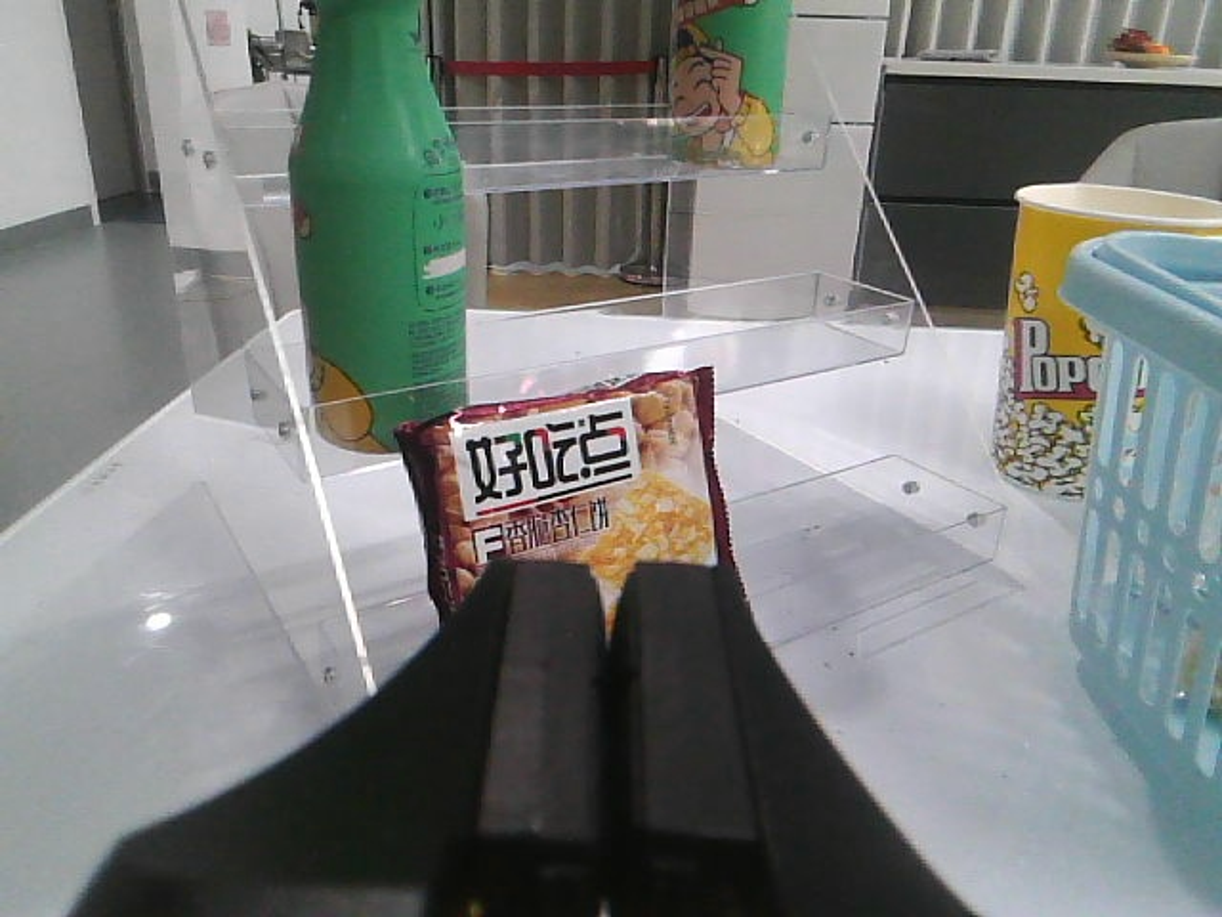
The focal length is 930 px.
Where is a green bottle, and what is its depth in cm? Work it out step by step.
Location: (375, 167)
Endpoints: (294, 228), (463, 219)
Span in pixels = sqrt((463 - 294)^2 + (228 - 219)^2) = 169 px
Real span: about 6.3 cm
Depth = focal length * real span / span in pixels = 930 * 6.3 / 169 = 34.7 cm
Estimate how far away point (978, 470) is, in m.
0.619
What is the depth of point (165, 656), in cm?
41.6
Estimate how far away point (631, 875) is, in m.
0.070
